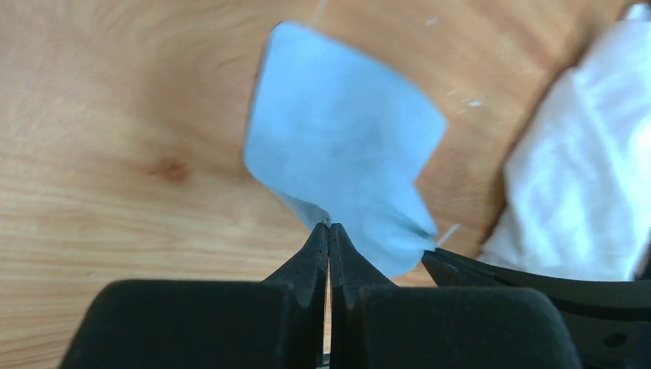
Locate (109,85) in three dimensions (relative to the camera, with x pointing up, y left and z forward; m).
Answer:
(0.040, 0.087, 0.129)

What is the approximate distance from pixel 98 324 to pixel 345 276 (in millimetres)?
62

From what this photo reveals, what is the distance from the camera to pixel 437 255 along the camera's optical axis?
0.212m

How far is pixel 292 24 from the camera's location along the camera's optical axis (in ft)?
0.503

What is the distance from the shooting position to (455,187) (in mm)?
254

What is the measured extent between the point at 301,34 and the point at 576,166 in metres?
0.221

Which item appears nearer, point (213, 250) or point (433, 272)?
point (213, 250)

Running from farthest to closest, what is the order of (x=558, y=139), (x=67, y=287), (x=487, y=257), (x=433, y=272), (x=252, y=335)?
(x=487, y=257), (x=558, y=139), (x=433, y=272), (x=67, y=287), (x=252, y=335)

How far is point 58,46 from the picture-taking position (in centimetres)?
11.8

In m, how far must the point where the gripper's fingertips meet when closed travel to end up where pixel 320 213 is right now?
0.048

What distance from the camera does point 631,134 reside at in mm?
225

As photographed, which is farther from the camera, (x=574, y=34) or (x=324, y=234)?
(x=574, y=34)

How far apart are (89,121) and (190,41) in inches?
2.01

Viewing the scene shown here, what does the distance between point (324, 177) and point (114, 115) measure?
105mm

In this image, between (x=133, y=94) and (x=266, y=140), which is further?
(x=266, y=140)

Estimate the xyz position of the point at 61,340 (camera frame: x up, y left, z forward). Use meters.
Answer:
(-0.072, 0.128, 0.155)

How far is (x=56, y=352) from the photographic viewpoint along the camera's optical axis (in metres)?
0.156

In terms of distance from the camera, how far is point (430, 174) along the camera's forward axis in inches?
9.24

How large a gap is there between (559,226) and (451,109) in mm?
133

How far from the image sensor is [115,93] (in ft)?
0.429

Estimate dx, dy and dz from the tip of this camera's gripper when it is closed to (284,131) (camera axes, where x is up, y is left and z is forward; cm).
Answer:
(4.8, 2.3, 2.1)

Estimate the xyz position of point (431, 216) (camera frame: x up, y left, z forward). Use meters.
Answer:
(-0.022, -0.076, 0.252)

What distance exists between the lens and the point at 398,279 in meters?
0.261

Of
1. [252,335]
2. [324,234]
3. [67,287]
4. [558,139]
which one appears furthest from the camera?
[558,139]

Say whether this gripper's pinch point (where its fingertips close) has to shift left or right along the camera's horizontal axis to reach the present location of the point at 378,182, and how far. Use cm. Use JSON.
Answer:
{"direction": "right", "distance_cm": 3.0}

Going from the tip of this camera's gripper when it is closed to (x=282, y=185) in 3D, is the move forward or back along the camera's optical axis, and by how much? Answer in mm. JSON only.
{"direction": "forward", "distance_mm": 32}
